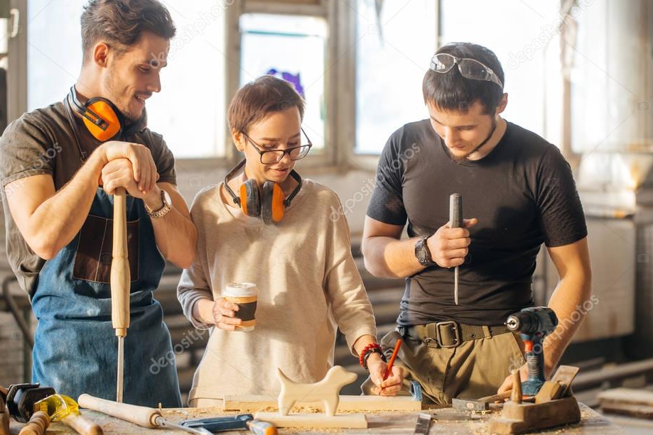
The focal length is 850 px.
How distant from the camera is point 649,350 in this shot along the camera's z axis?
719 cm

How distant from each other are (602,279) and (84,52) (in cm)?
548

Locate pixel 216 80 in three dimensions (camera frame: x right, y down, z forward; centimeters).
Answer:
(-66, -82, 509)

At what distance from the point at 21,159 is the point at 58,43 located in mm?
2564

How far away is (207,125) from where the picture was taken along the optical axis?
5.13m

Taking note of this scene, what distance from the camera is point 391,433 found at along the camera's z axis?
6.61 feet

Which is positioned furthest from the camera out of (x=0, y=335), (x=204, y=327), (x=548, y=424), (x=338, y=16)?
(x=338, y=16)

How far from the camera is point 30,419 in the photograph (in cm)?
197

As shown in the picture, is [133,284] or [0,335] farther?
[0,335]

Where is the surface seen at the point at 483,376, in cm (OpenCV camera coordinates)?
(45, 46, 246)

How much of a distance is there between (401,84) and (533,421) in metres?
4.01

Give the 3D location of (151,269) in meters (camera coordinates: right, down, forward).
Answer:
(-0.48, 0.14, 2.36)

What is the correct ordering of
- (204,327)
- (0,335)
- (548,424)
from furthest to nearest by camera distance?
(0,335) > (204,327) > (548,424)

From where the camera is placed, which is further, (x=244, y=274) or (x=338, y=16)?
(x=338, y=16)

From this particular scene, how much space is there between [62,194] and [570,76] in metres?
5.10

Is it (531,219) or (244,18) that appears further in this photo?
(244,18)

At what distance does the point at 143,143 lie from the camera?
7.79 feet

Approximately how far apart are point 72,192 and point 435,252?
97 centimetres

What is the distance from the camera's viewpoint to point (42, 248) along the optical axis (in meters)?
2.11

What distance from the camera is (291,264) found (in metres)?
2.38

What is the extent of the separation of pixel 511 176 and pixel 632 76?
3.97 m

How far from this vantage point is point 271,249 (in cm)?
239

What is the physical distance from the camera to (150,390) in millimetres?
2346
